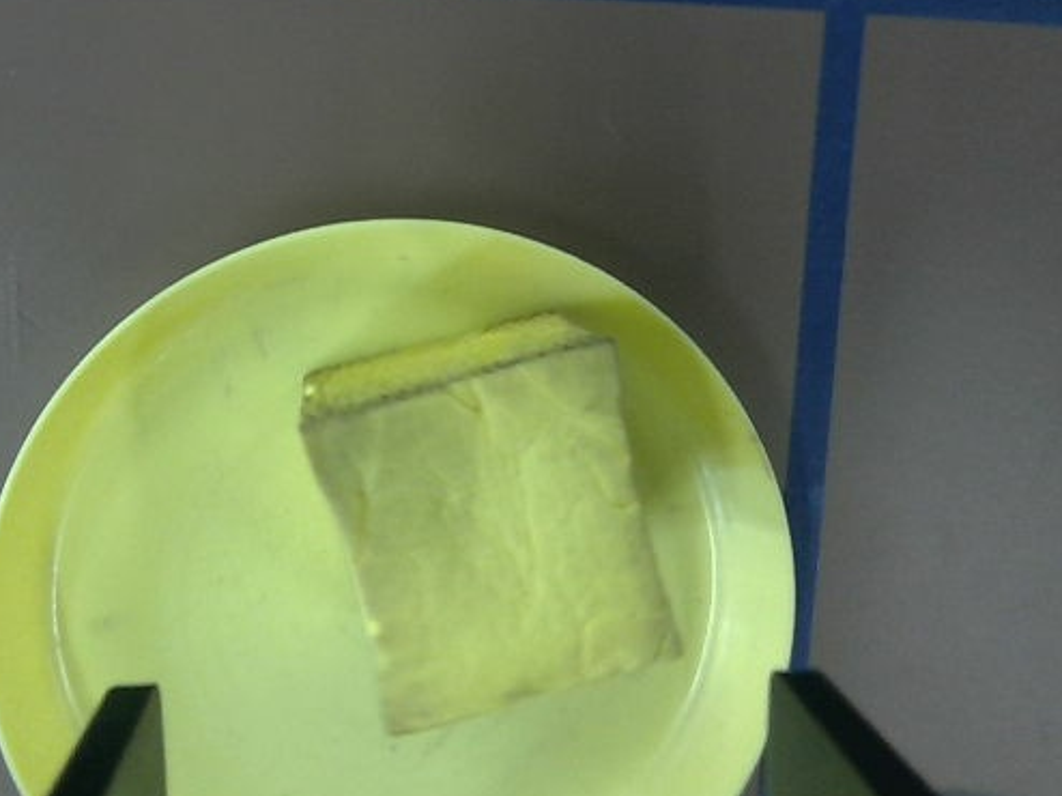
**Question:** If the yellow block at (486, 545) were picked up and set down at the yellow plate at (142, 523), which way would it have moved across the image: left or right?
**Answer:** left

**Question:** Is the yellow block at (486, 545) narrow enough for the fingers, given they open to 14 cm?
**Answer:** Yes

